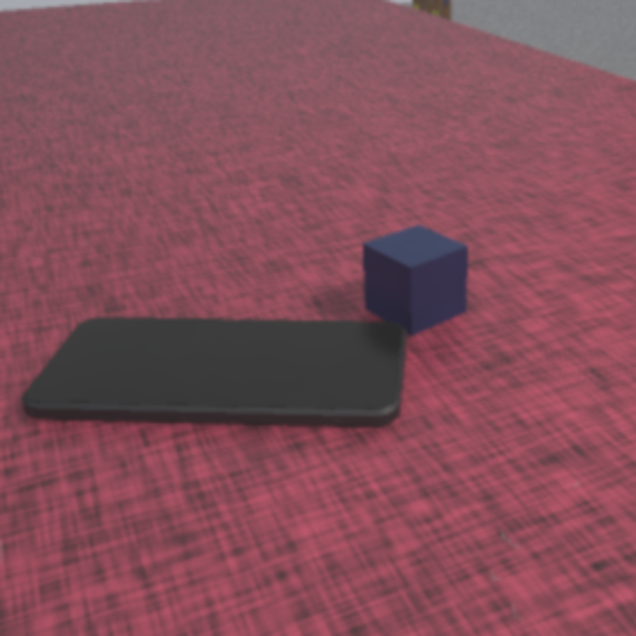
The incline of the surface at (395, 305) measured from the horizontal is 90 deg.
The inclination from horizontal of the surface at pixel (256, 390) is 0 deg.
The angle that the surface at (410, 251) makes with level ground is 1 deg.
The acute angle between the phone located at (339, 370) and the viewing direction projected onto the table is 80 deg.
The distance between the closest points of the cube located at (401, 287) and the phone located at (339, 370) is 5mm.
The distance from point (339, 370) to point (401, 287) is 53mm.
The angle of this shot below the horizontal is 29 deg.
